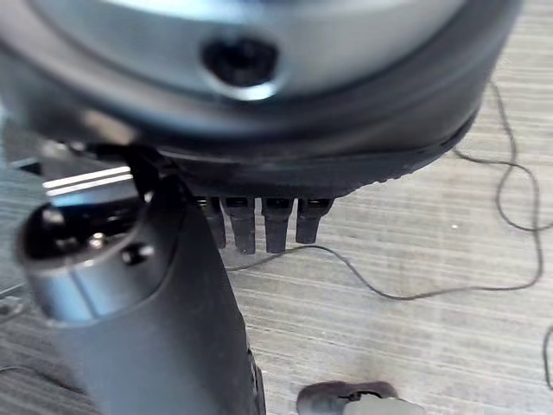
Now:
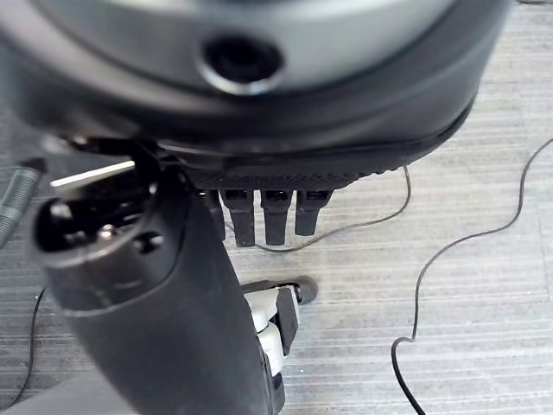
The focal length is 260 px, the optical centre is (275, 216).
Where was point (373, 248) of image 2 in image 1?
[499, 311]
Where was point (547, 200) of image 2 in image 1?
out of view
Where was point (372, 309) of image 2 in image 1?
[482, 381]
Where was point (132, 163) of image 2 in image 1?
moved
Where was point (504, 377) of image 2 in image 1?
out of view
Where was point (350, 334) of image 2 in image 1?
[447, 402]
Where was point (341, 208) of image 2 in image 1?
[468, 256]
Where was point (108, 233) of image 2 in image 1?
moved
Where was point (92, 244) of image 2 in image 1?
moved
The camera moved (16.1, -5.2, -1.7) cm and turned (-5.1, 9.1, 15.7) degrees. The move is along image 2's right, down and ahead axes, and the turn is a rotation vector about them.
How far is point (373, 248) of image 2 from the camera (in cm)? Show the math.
Match in image 1: (499, 311)
Lens distortion: small
Without the rotation = (499, 311) rotated by (5.1, -9.1, -15.7) degrees = (444, 227)
Parallax in x = 444 − 373 = 71 px
Pixels from centre = 444 − 275 = 169 px
Depth = (focal length × move right − pixels from centre × move ahead) ÷ parallax = (260 × 16.1 − 169 × (-1.7)) ÷ 71 = (4186 − (-287.3)) ÷ 71 = 4473.3 ÷ 71 = 63.0 cm
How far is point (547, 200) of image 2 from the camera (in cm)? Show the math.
Match in image 1: out of view, so can't triangulate
Depth ≈ 59.2 cm
